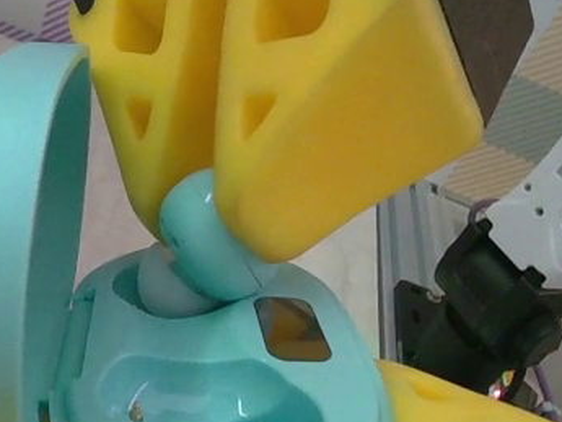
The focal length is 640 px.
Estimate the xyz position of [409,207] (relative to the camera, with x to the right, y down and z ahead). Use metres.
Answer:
(0.143, -0.005, 0.741)

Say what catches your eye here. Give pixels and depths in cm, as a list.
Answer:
- lid (7, 241): 5.0 cm

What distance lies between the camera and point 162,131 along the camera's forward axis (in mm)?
85

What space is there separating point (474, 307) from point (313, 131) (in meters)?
0.41

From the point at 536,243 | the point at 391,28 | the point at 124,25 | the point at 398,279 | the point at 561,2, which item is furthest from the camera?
the point at 561,2

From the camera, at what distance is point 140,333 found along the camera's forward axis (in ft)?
0.26

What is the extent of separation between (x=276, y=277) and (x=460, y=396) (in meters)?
0.03

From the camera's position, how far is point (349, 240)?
0.65 m

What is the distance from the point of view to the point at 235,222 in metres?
0.08

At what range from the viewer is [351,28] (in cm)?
7.0

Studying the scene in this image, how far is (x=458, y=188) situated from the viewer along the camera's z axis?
804 millimetres

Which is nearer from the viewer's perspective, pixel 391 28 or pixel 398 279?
pixel 391 28

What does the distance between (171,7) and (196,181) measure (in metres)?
0.03

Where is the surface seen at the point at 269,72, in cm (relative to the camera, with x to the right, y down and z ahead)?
(-0.1, -1.6, 7.5)

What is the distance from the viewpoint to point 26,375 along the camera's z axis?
0.197 feet

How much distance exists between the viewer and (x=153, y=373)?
0.07 metres

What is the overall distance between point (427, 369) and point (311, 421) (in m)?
0.47

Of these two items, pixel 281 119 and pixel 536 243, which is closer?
pixel 281 119
